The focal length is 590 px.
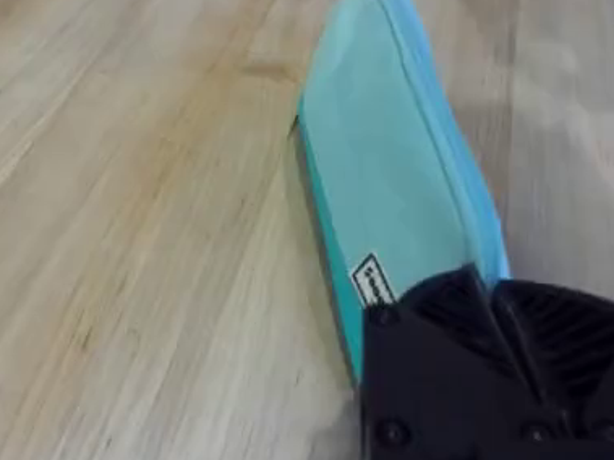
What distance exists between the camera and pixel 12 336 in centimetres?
28.1

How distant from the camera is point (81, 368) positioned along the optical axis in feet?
0.896

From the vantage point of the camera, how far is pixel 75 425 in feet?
0.848

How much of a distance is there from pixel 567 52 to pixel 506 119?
97 millimetres

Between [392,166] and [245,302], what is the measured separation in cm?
10.9

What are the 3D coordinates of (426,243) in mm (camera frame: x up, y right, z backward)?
(-5, 45, -219)

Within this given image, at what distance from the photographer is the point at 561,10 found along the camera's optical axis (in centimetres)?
46.0

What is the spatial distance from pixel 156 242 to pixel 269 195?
0.067m

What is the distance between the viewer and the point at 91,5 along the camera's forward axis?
0.430 meters

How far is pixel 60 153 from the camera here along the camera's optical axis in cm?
34.8

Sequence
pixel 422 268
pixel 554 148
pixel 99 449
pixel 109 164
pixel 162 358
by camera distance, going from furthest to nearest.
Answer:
pixel 554 148, pixel 109 164, pixel 162 358, pixel 99 449, pixel 422 268

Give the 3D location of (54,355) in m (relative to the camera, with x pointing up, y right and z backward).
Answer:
(-0.057, -0.113, -0.276)

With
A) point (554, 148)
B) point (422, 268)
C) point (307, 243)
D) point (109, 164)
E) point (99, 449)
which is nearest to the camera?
point (422, 268)

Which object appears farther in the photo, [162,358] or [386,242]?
[162,358]

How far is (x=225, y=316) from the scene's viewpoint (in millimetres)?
291

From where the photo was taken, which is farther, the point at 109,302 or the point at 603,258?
the point at 603,258

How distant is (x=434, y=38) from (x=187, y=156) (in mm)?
207

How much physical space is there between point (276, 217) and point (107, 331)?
10.3 cm

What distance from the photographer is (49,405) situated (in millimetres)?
263

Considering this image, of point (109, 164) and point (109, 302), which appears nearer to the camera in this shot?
point (109, 302)

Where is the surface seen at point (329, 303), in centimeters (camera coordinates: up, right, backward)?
(-3.7, 1.2, -29.7)

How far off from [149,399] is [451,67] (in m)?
0.294

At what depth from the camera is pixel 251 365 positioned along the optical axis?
27.7 centimetres
